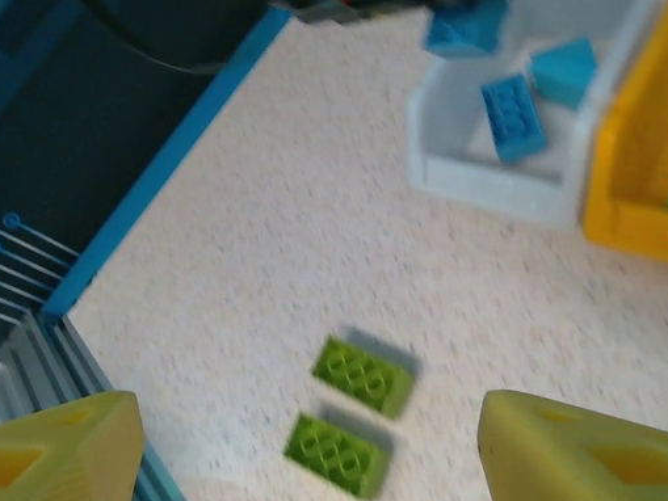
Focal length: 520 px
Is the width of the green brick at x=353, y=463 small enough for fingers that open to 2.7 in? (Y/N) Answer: Y
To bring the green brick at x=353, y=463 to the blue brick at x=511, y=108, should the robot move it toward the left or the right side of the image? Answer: right
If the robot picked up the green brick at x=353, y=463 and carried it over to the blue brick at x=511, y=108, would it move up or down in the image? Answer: up
